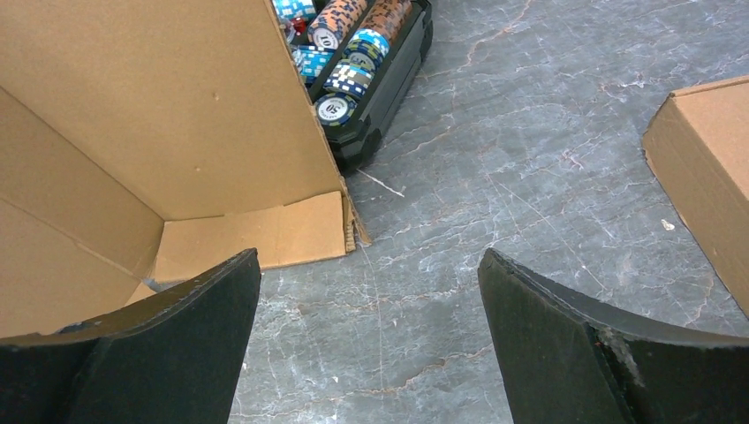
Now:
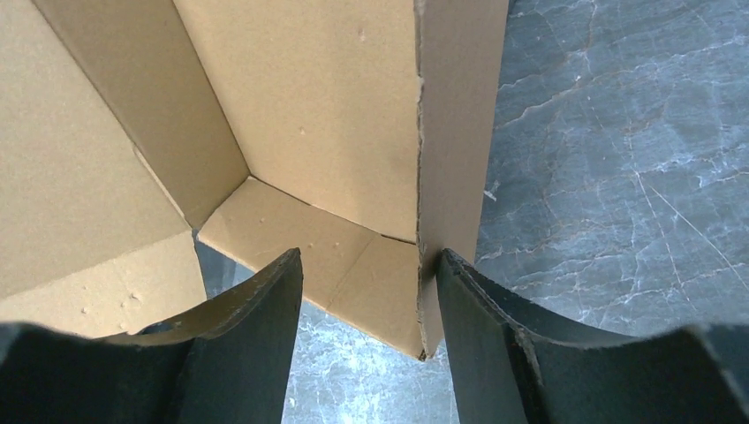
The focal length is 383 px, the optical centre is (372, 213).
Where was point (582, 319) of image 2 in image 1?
[466, 261]
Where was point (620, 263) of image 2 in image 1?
[484, 224]
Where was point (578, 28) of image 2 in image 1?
[446, 103]
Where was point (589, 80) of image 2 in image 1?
[455, 128]
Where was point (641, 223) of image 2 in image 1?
[493, 200]
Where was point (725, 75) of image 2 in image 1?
[524, 124]
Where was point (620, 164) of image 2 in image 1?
[477, 170]
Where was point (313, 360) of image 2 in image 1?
[265, 327]
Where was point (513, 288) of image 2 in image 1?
[419, 248]
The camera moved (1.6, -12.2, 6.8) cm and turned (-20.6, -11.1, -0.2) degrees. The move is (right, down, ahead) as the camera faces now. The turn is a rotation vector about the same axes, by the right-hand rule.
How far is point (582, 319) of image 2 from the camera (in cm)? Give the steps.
Same point in image 1: (466, 261)
Lens distortion: small
Without the rotation = (466, 261) rotated by (20.6, 11.1, 0.2) degrees = (553, 120)
Disparity in y = 120 - 319 = -199 px
Pixels from centre = 120 - 213 = -93 px
Depth = (focal length · move down - pixels from centre · move ahead) / disparity = (383 · (-12.2) - (-93) · 6.8) / (-199) = (-4672.6 - (-632.4)) / (-199) = -4040.2 / (-199) = 20.3 cm
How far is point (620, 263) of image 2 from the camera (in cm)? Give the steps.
Same point in image 1: (484, 224)
Lens distortion: small
Without the rotation = (484, 224) rotated by (20.6, 11.1, 0.2) degrees = (581, 76)
Disparity in y = 76 - 263 = -187 px
Pixels from centre = 76 - 213 = -137 px
Depth = (focal length · move down - pixels from centre · move ahead) / disparity = (383 · (-12.2) - (-137) · 6.8) / (-187) = (-4672.6 - (-931.6)) / (-187) = -3741 / (-187) = 20.0 cm
